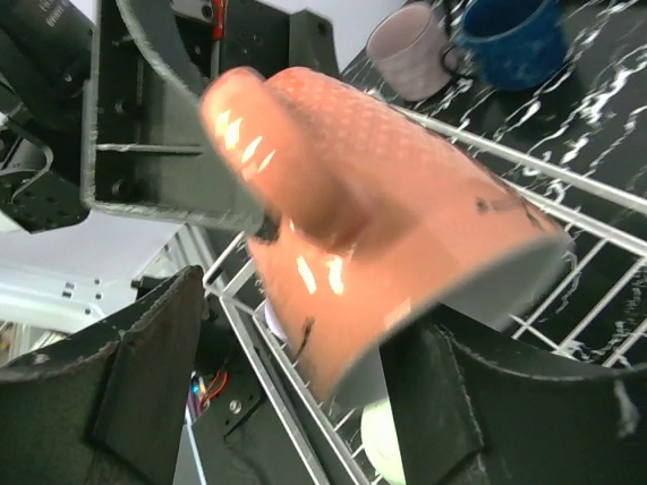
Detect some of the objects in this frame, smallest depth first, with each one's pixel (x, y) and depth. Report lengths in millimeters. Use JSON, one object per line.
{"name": "metal wire dish rack", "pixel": [585, 317], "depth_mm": 334}
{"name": "pink mug", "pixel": [406, 49], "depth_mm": 511}

